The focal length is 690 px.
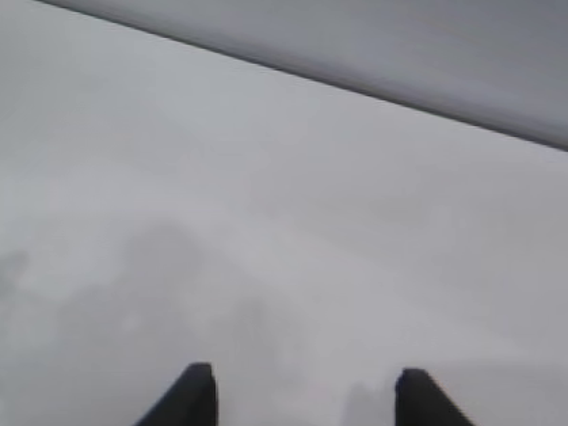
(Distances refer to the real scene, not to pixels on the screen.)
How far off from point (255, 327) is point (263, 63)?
7.14 inches

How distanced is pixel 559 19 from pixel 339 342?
157mm

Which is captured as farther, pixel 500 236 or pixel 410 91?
pixel 410 91

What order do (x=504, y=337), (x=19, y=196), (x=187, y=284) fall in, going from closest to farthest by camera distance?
(x=504, y=337) → (x=187, y=284) → (x=19, y=196)

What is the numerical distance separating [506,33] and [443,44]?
1.22 inches

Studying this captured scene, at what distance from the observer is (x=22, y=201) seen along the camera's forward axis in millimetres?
344

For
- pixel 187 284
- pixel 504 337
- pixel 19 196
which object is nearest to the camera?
pixel 504 337

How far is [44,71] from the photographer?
0.388 metres

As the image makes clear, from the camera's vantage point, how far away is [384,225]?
11.09 inches

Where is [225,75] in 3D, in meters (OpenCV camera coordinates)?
(-0.029, -0.069, 0.354)

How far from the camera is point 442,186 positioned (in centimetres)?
28.5

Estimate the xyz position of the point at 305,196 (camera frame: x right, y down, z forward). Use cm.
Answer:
(0.9, -0.7, 29.9)

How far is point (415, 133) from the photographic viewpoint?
30.3cm

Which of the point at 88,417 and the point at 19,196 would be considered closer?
the point at 88,417

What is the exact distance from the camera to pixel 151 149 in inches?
13.24

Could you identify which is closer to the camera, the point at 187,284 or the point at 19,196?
the point at 187,284

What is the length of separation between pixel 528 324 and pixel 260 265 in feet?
0.350

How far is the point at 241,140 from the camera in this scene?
326mm

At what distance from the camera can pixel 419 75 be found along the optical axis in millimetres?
344

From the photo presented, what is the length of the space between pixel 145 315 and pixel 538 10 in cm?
20.5

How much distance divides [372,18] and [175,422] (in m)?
0.273

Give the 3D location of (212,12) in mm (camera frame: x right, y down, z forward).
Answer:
(-39, -110, 391)

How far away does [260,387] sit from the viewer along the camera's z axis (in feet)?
0.857
